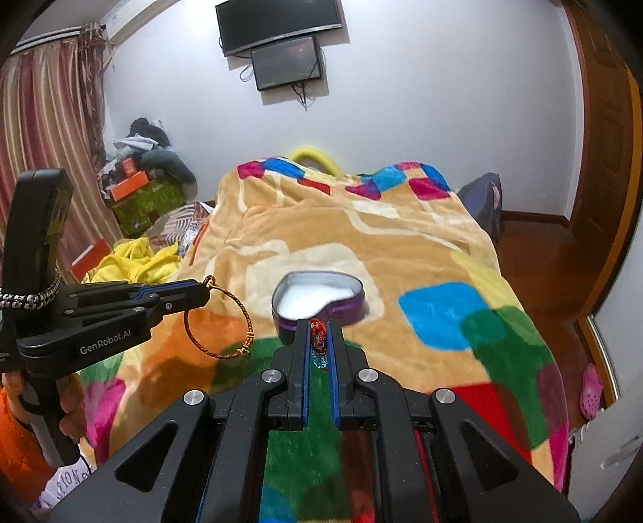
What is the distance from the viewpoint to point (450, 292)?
0.26 m

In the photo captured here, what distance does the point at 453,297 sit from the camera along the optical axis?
25.5 centimetres

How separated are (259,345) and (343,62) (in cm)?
150.1

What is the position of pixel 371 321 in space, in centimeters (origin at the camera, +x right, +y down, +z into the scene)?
(6.3, 5.8, 25.4)

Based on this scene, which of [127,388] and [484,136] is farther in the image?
[484,136]

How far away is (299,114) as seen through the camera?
4.305 feet

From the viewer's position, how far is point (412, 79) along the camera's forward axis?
3.385 ft

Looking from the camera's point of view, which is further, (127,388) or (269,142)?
(269,142)

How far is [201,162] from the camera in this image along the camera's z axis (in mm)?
1602

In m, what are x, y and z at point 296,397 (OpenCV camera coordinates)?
(-0.005, 0.043, 0.073)

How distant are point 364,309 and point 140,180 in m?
1.70

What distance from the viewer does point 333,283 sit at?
0.29 m

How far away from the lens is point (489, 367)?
0.557ft

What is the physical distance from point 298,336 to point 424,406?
0.06m

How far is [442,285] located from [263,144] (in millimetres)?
1522

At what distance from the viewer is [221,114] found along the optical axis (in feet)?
4.48

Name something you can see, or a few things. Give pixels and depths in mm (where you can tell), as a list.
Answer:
- purple heart-shaped box (322, 300)
- small red knotted cord (318, 331)
- patchwork fleece blanket (401, 249): 353 mm

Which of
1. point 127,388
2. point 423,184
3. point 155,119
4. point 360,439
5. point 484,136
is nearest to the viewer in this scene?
point 360,439
